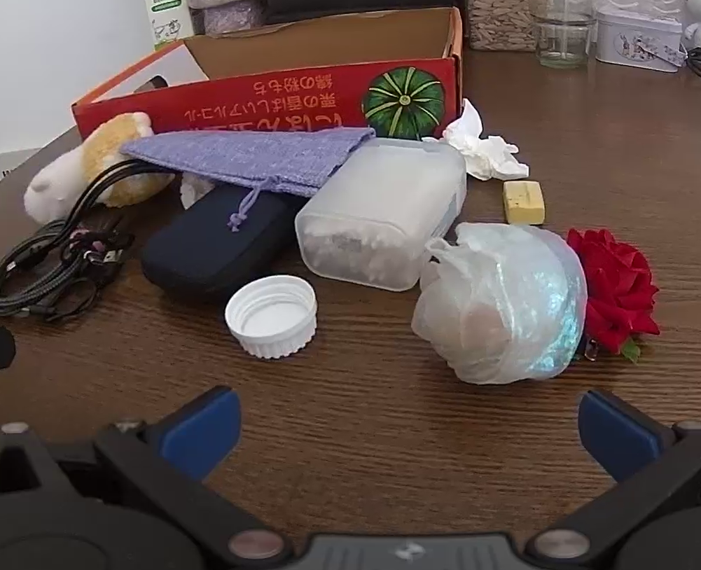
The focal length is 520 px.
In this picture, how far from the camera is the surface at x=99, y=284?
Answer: 0.284 m.
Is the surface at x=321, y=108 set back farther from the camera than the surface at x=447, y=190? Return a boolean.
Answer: True
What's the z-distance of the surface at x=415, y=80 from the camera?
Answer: 0.332 m.
